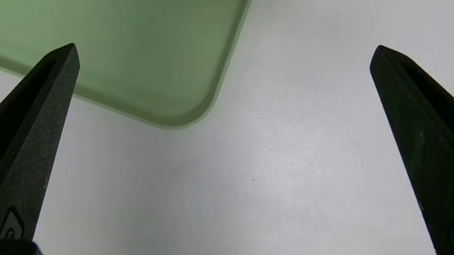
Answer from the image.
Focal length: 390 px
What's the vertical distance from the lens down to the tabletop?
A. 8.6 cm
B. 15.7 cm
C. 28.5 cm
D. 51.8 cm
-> C. 28.5 cm
